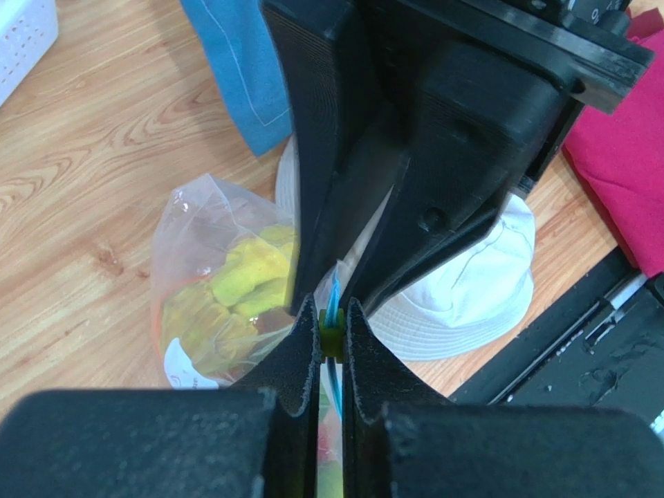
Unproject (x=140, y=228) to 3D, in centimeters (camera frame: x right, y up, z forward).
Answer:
(-17.3, 1.8, 40.6)

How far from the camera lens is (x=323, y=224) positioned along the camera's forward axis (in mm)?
144

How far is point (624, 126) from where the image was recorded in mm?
476

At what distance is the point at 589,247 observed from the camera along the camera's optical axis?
48.4cm

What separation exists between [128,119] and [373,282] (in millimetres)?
372

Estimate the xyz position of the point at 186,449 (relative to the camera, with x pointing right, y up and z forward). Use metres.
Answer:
(-0.011, -0.015, 0.034)

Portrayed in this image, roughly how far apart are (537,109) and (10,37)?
0.417m

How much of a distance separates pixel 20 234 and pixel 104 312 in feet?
0.324

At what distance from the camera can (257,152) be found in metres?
0.388

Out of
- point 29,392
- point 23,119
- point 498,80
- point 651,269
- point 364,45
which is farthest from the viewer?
point 651,269

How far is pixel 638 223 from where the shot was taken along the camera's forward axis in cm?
46.3

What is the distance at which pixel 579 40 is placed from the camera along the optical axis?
8.6cm

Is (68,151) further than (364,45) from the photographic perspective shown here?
Yes

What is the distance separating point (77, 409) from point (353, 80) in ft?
0.312

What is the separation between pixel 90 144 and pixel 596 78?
1.418 feet

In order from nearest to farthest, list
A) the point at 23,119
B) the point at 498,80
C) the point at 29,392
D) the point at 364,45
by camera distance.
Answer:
1. the point at 498,80
2. the point at 364,45
3. the point at 29,392
4. the point at 23,119

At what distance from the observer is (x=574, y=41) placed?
3.38 inches

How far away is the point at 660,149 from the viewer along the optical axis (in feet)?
1.585

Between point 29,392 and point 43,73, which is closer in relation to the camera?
point 29,392

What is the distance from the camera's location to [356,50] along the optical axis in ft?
0.341

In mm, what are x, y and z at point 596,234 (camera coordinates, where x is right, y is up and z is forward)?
(292, 16, 488)

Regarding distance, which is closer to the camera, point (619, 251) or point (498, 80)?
point (498, 80)

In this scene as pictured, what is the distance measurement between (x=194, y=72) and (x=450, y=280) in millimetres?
320
